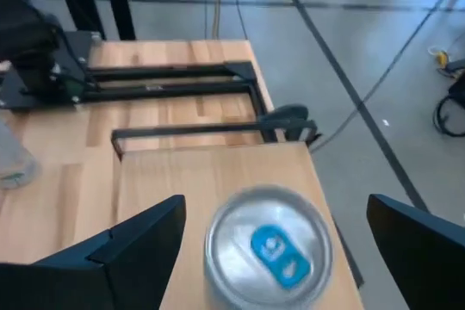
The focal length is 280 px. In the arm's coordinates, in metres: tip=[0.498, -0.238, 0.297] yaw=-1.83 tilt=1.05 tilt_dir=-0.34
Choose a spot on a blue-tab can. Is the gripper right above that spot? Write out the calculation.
Blue-tab can: pixel (268, 249)
Where the gripper would land: (272, 221)
Error right in the image ≈ -0.002 m
Error up in the image ≈ -0.013 m
Image right, in the arm's axes = (cos(yaw), sin(yaw)) = (cos(-1.83), sin(-1.83)) = (-0.256, -0.967)
Image up, in the arm's axes = (-sin(yaw), cos(yaw)) = (0.967, -0.256)
Move = error right × image right + error up × image up = -0.002 × (-0.256, -0.967) + (-0.013) × (0.967, -0.256) = (-0.012, 0.005) m
Goal = tip + move = (0.498, -0.238) + (-0.012, 0.005) = (0.486, -0.233) m
Distance to move = √((-0.012)² + 0.005²) = 0.013 m
Lined up (within 0.02 m)? 0.013 < 0.02, so yes
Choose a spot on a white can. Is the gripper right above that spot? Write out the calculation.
White can: pixel (9, 167)
Where the gripper would land: (272, 221)
Error right in the image ≈ -0.298 m
Error up in the image ≈ 0.162 m
Image right, in the arm's axes = (cos(yaw), sin(yaw)) = (cos(-1.83), sin(-1.83)) = (-0.256, -0.967)
Image up, in the arm's axes = (-sin(yaw), cos(yaw)) = (0.967, -0.256)
Move = error right × image right + error up × image up = -0.298 × (-0.256, -0.967) + 0.162 × (0.967, -0.256) = (0.233, 0.247) m
Goal = tip + move = (0.498, -0.238) + (0.233, 0.247) = (0.731, 0.009) m
Distance to move = √(0.233² + 0.247²) = 0.340 m
Lined up (within 0.02 m)? 0.340 ≥ 0.02, so no
